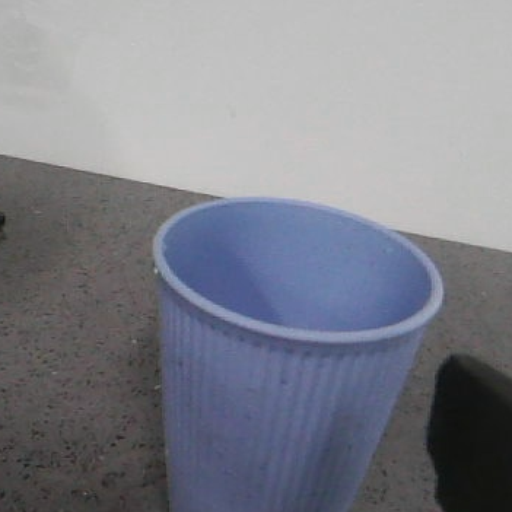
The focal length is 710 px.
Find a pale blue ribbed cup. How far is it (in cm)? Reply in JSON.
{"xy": [298, 305], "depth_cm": 24.2}
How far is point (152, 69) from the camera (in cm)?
48.9
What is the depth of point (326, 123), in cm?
46.9
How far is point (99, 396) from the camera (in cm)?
30.8
